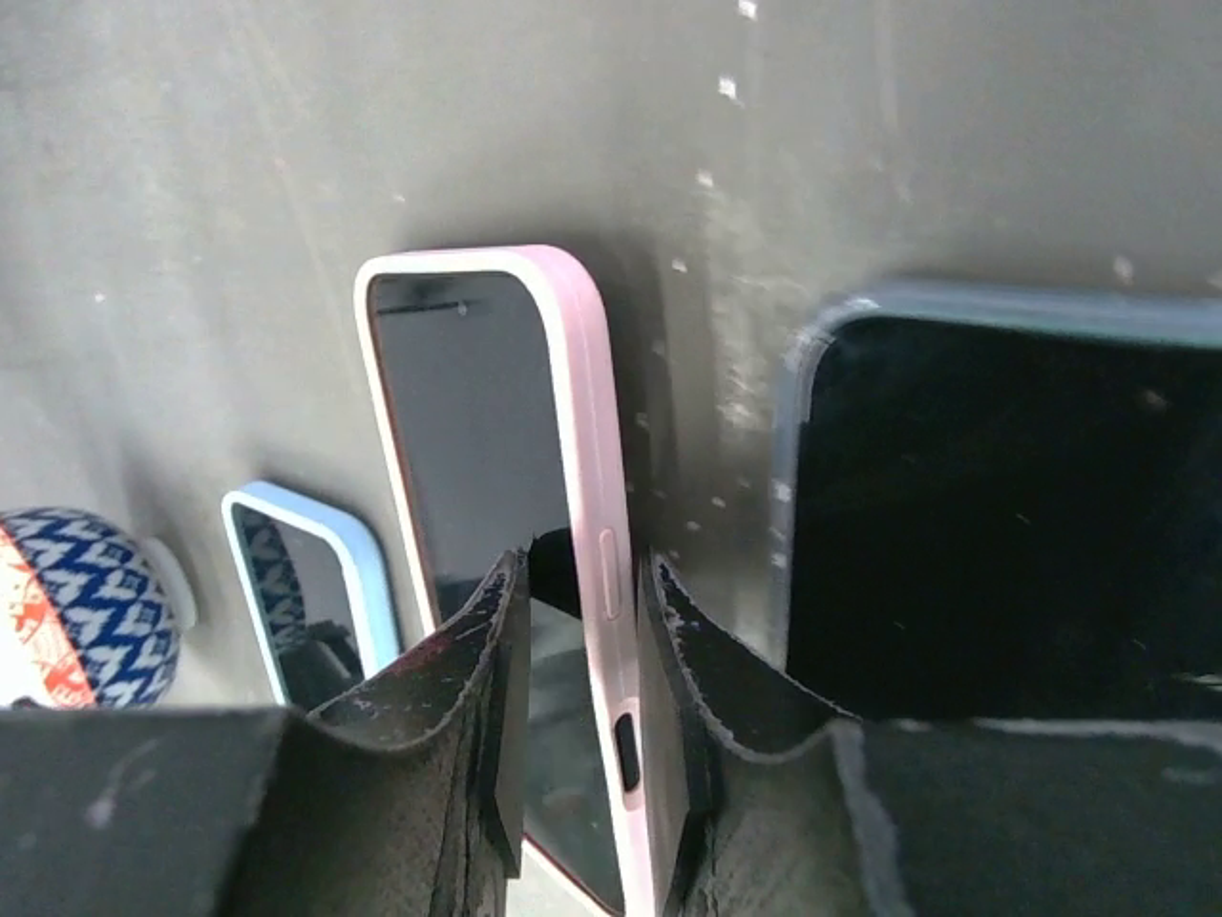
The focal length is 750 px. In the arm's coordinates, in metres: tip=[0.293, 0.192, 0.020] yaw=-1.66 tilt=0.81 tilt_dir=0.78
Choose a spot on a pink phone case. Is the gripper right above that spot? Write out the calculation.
Pink phone case: pixel (577, 381)
Spot straight below the gripper: (592, 566)
Gap right in the image ~ 0.003 m
Gap up in the image ~ 0.040 m
Image right, in the arm's axes = (cos(yaw), sin(yaw)) = (cos(-1.66), sin(-1.66)) = (-0.089, -0.996)
Image up, in the arm's axes = (-sin(yaw), cos(yaw)) = (0.996, -0.089)
Move = gap right * image right + gap up * image up = 0.003 * (-0.089, -0.996) + 0.040 * (0.996, -0.089) = (0.040, -0.007) m
Target = tip + move = (0.293, 0.192) + (0.040, -0.007) = (0.333, 0.185) m
Length of the move = sqrt(0.040**2 + (-0.007)**2) = 0.041 m
Lined up (within 0.02 m)? 0.041 >= 0.02, so no
